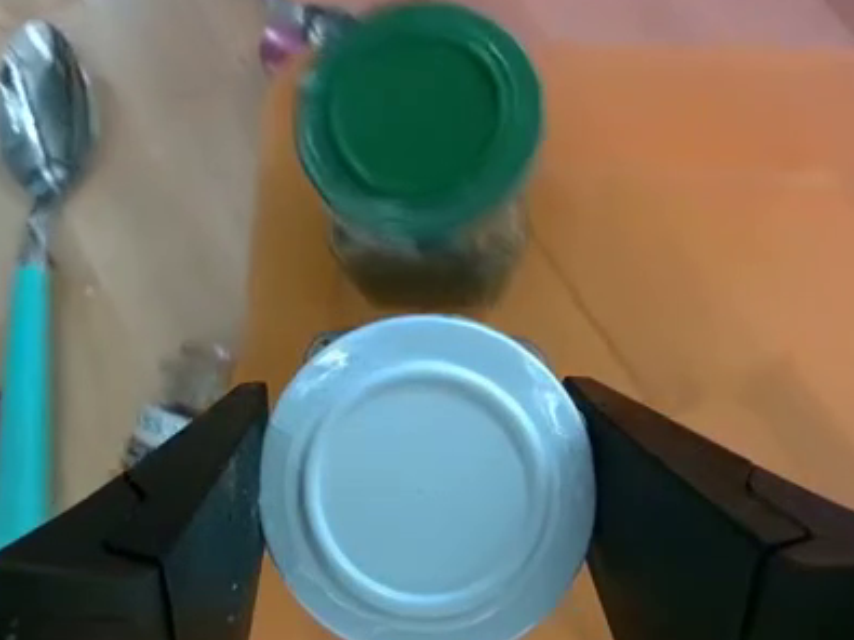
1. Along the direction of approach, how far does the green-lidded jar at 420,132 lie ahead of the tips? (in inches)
Approx. 1 in.
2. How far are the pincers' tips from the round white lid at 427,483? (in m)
Looks like 0.02 m.
